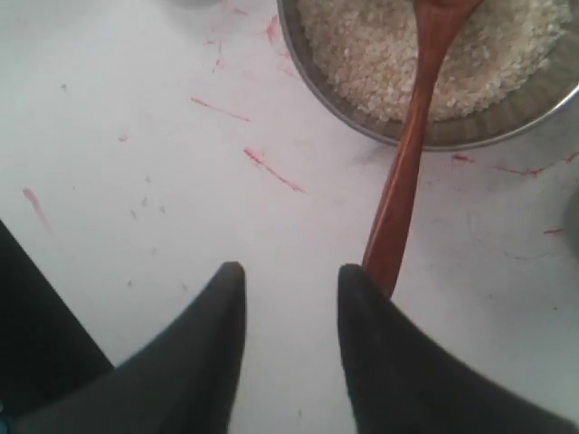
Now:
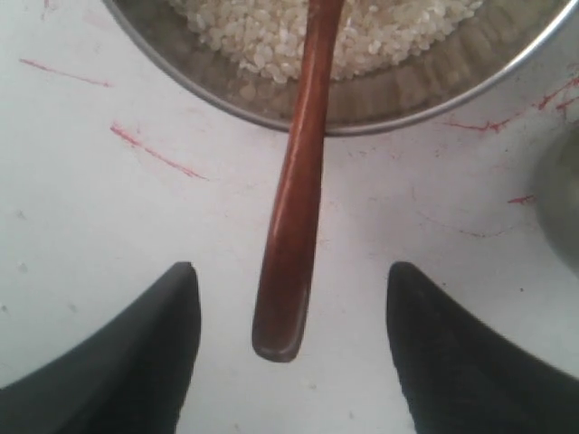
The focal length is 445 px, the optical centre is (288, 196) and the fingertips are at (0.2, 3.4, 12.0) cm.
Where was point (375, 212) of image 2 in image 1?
[438, 231]
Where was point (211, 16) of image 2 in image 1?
[344, 76]
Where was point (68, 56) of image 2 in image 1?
[225, 98]
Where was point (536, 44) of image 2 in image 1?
[561, 102]
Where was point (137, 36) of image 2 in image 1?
[304, 75]
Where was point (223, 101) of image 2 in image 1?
[348, 119]
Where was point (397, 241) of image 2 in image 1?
[454, 256]
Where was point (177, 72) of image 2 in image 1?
[323, 97]
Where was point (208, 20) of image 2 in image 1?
[342, 78]
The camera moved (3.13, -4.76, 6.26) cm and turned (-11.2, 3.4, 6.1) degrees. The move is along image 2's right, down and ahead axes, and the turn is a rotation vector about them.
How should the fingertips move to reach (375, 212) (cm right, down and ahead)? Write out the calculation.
Same point in image 1: (438, 231)
Lens distortion: small
Without the rotation = (438, 231) rotated by (11.2, -3.4, -6.1) degrees = (408, 129)
Shift in y = 129 - 212 = -83 px
Pixels from centre = 129 - 196 = -67 px
Depth = (focal length × move down - pixels from centre × move ahead) / shift = (445 × (-4.76) - (-67) × 6.26) / (-83) = (-2118.2 - (-419.42)) / (-83) = -1698.78 / (-83) = 20.5 cm
Right of the camera = (x - centre x) × depth / focal length = (375 - 288) × 20.5 / 445 = 4.0 cm
Down from the camera = (y - centre y) × depth / focal length = (212 - 196) × 20.5 / 445 = 0.7 cm
From the fingertips = (right, down, depth) - fingertips = (4.0, 0.7, 20.5) - (0.2, 3.4, 12.0) = (3.8, -2.7, 8.5) cm
Between the fingers? no
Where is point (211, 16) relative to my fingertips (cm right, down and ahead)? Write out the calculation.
Same point in image 1: (344, 76)
Lens distortion: small
Without the rotation = (344, 76) rotated by (11.2, -3.4, -6.1) degrees = (302, -27)
Shift in x = 302 - 211 = 91 px
Pixels from centre = 302 - 288 = 14 px
Depth = (focal length × move right - pixels from centre × move ahead) / shift = (445 × 3.13 - 14 × 6.26) / 91 = (1392.85 - 87.64) / 91 = 1305.21 / 91 = 14.3 cm
Right of the camera = (x - centre x) × depth / focal length = (211 - 288) × 14.3 / 445 = -2.5 cm
Down from the camera = (y - centre y) × depth / focal length = (16 - 196) × 14.3 / 445 = -5.8 cm
From the fingertips = (right, down, depth) - fingertips = (-2.5, -5.8, 14.3) - (0.2, 3.4, 12.0) = (-2.7, -9.2, 2.3) cm
Between the fingers? no
